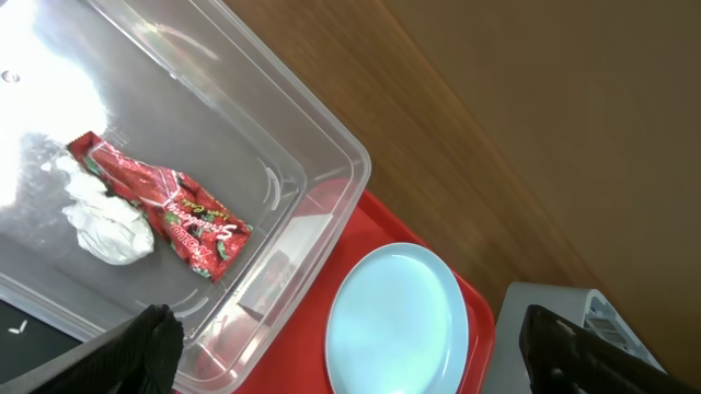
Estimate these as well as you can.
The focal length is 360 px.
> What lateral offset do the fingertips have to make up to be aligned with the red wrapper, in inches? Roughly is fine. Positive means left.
5
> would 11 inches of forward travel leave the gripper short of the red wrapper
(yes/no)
no
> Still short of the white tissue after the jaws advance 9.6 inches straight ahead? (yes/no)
no
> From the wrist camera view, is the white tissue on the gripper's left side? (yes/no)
yes
